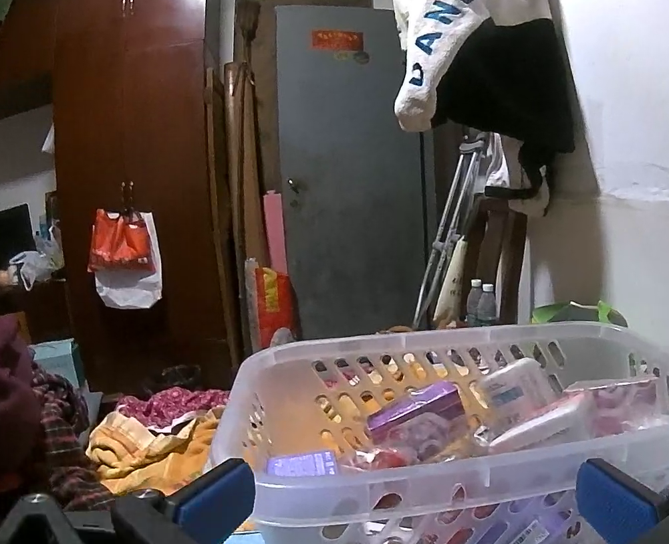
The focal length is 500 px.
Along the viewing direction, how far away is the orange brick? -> I can't find the orange brick in this picture.
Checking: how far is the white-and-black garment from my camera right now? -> 3.6 ft
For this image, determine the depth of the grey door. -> 8.5 ft
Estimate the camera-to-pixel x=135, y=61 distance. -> 6.8 ft
